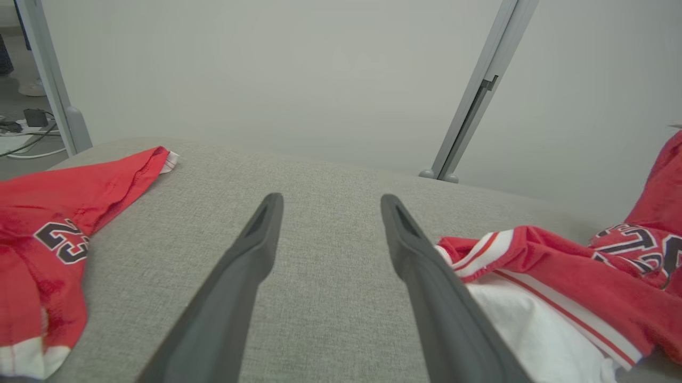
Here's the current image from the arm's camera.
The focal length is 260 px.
How much distance separates the camera from the spot at pixel (236, 85)? Reply in plain English.
62.2 cm from the camera.

Give the depth of the spot at pixel (444, 44) relative to the camera. Reply in plain English.
Looks like 55.0 cm.

Quick one: depth of the spot at pixel (474, 191)? Reply in plain English.
About 39.3 cm from the camera.

Depth to the spot at pixel (90, 277), please. Reply in plain English.
It's 18.3 cm away.

Compute the norm of the vector from the spot at pixel (236, 85) to the spot at pixel (90, 277). Reply in plain English.
Around 53.8 cm.

